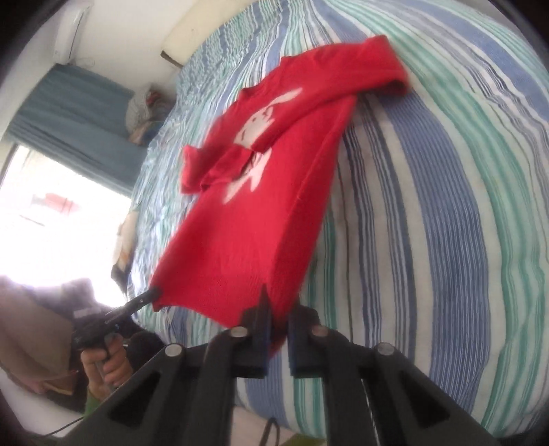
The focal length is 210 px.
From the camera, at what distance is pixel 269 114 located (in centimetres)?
29.8

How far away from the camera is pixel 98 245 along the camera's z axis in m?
1.561

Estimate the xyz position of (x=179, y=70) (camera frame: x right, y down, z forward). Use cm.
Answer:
(-96.4, -165.9, 146.0)

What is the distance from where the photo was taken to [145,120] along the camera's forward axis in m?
1.674

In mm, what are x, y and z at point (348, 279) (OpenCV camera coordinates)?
(62, 37, 176)

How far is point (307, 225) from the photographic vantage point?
0.136m

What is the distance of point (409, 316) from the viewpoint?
13.4cm

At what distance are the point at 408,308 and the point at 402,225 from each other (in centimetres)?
6.9

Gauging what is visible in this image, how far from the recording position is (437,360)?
106 millimetres

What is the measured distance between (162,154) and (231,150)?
71.4 centimetres

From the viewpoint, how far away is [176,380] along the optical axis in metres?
0.054

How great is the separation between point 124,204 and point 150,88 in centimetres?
131.0

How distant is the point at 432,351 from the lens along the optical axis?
112 millimetres

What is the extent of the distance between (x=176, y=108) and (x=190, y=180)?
4.135 ft

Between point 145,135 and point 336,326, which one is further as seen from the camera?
point 145,135

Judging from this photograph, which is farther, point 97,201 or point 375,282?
point 97,201

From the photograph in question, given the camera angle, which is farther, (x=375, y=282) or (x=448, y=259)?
(x=375, y=282)
